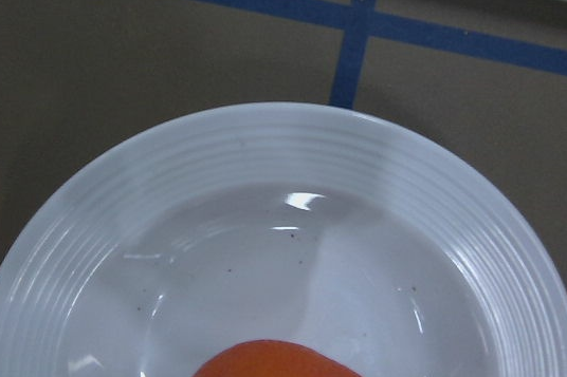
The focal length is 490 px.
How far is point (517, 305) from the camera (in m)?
0.174
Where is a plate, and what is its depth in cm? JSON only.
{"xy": [319, 227], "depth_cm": 19.0}
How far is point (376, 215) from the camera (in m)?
0.178
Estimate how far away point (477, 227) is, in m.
0.171
